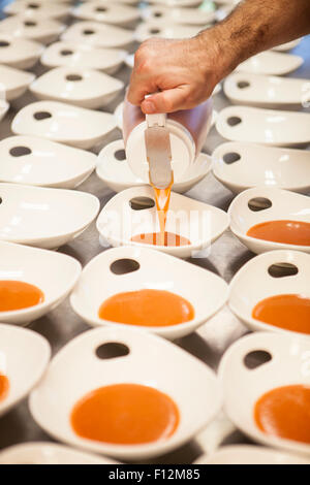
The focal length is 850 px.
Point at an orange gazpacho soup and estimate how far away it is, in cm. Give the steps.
Location: (125, 415)
Endpoints: (71, 415), (179, 415)
Apparent size = 179 - 71 = 108 px
Actual size ≈ 11.5 cm
Depth = focal length * actual size / apparent size = 850 * 11.5 / 108 = 90.5 cm
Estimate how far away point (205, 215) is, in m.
1.207
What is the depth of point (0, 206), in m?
1.246
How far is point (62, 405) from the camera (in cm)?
91.7
